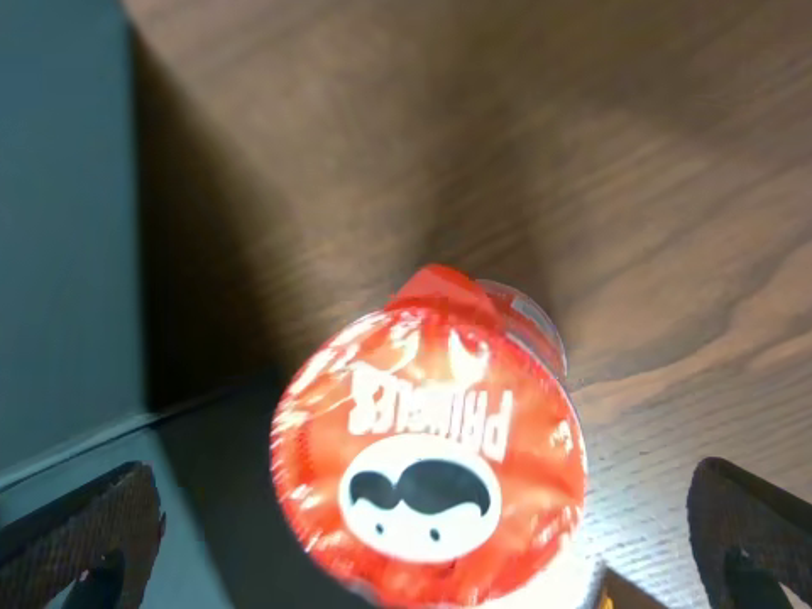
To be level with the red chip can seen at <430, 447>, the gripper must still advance 2.8 cm.
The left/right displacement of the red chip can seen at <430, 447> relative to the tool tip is 0.3 cm right.
